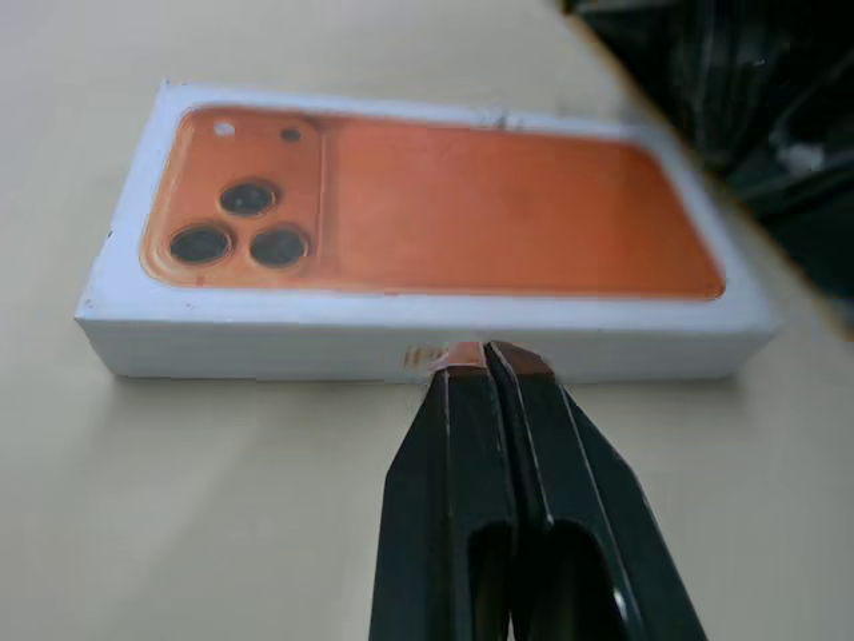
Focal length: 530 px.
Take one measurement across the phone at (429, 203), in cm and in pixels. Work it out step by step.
Real size ≈ 14.0 cm
Edge pixels: (157, 195), (685, 212)
Size in pixels = √((685 − 157)² + (212 − 195)²) = 528 px
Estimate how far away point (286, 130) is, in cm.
14.1
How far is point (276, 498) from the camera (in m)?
0.11
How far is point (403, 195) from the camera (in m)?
0.13
